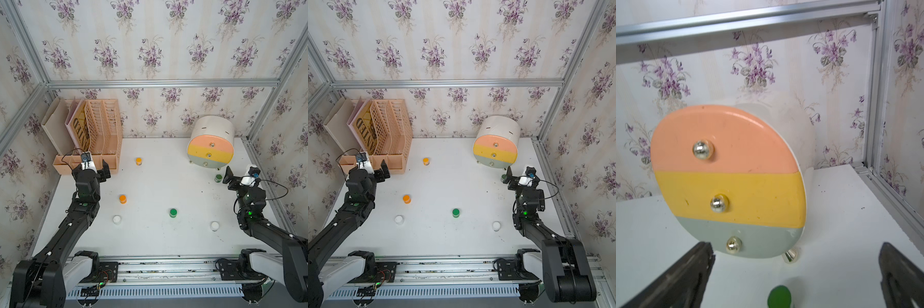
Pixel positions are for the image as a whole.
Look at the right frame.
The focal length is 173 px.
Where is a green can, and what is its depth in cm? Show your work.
Location: (779, 295)
Edge pixels: (768, 296), (791, 296)
Size in pixels = 791 − 768 = 23 px
Actual size ≈ 3.0 cm
Depth = focal length × actual size ÷ size in pixels = 173 × 3.0 ÷ 23 = 22.6 cm
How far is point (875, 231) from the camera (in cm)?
32.9
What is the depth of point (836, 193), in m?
0.435
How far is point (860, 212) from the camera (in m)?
0.373
